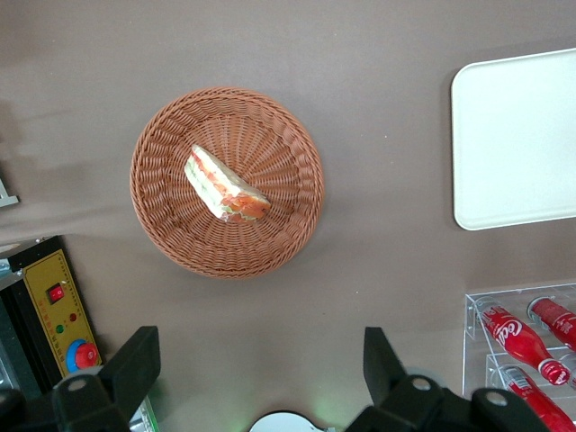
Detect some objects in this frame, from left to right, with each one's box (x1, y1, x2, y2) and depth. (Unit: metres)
black and yellow machine: [0, 236, 102, 399], 0.528 m
wicker basket: [130, 87, 324, 279], 0.546 m
sandwich: [184, 144, 271, 223], 0.460 m
white tray: [452, 49, 576, 230], 0.548 m
clear plastic bin: [463, 284, 576, 420], 0.657 m
red soda bottle: [474, 296, 570, 385], 0.524 m
red soda bottle: [491, 364, 576, 432], 0.550 m
red soda bottle: [527, 297, 576, 350], 0.606 m

